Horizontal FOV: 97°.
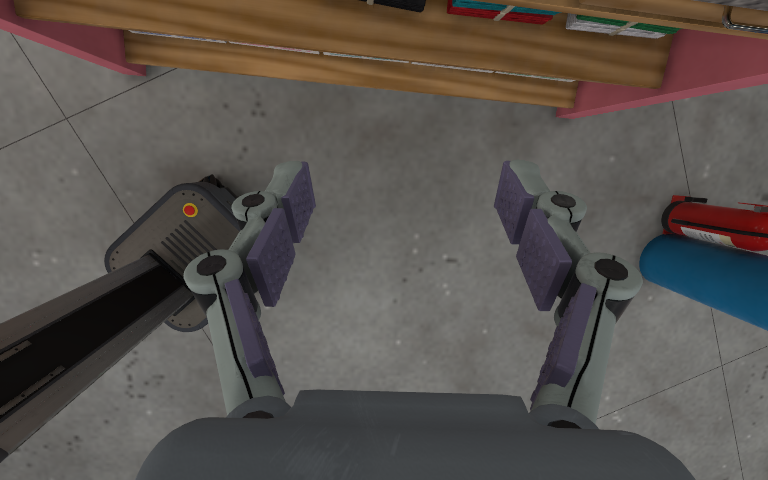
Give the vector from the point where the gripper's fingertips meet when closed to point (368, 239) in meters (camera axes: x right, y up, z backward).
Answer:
(-0.075, -0.015, -1.328)

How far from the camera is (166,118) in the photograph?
1.29 meters

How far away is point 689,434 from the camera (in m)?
1.88

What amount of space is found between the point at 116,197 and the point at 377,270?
1.09 m

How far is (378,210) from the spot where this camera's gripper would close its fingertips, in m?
1.31

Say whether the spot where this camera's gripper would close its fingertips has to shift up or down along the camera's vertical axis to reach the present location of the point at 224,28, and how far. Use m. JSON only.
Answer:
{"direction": "up", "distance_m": 0.484}

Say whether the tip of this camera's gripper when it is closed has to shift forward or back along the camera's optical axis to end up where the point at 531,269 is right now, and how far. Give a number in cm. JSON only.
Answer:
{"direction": "back", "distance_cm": 2.9}

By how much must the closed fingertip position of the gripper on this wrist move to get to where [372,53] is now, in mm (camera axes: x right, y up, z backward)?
(-37, 447, -704)

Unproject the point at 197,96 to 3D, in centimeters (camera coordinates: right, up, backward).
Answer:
(-70.6, 54.3, -128.1)

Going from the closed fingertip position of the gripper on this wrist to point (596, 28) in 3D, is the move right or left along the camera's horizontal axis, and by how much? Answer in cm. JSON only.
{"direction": "right", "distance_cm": 52.4}

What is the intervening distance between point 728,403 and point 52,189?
3.40m

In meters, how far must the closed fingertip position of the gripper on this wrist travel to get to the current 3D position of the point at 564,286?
0.07

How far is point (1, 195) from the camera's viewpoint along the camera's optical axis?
1303mm

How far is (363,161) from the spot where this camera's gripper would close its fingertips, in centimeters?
129.0

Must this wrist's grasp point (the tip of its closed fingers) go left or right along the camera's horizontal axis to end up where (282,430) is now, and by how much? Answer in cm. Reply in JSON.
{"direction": "left", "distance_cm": 2.3}

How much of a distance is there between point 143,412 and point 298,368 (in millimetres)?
742

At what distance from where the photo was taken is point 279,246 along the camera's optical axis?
0.11 metres

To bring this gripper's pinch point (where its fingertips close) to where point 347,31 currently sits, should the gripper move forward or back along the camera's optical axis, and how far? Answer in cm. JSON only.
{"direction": "forward", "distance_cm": 68.8}

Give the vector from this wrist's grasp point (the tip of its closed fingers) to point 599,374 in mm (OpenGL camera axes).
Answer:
(39, -47, 64)

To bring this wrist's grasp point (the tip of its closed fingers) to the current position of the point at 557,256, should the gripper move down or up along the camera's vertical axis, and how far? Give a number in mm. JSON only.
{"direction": "down", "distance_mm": 22}
